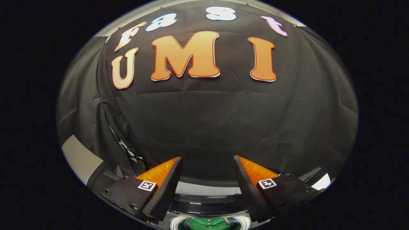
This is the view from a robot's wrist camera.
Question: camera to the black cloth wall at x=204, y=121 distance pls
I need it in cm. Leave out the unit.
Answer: 58.6

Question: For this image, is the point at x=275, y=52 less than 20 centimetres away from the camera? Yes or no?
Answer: no

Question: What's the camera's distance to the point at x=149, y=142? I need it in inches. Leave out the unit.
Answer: 28.0

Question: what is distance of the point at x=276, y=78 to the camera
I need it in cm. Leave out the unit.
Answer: 44.5

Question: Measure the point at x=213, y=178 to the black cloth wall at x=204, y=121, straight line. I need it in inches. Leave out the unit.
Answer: 27.2

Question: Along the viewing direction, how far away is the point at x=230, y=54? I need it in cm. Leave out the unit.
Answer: 42.1

